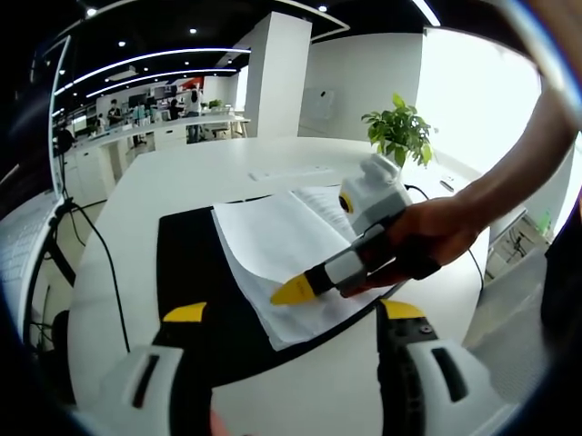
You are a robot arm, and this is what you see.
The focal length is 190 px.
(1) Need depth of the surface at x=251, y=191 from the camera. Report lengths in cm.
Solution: I'd say 44.7 centimetres.
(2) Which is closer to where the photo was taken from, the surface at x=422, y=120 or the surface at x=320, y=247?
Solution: The nearer one is the surface at x=320, y=247.
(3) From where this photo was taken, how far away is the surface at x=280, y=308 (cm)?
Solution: That's 20.5 centimetres.
